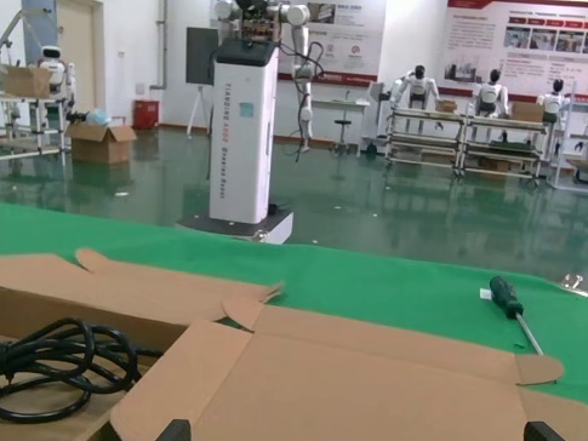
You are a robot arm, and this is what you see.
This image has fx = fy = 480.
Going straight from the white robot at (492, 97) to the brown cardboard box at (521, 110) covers 41 centimeters.
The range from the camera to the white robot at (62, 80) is 500 centimeters.
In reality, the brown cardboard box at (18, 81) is 27 centimeters wide.
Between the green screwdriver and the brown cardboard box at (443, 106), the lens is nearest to the green screwdriver.
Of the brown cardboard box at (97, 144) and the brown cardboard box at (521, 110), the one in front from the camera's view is the brown cardboard box at (97, 144).
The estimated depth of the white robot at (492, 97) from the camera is 613 centimeters.
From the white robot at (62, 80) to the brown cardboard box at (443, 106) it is 455 centimeters.
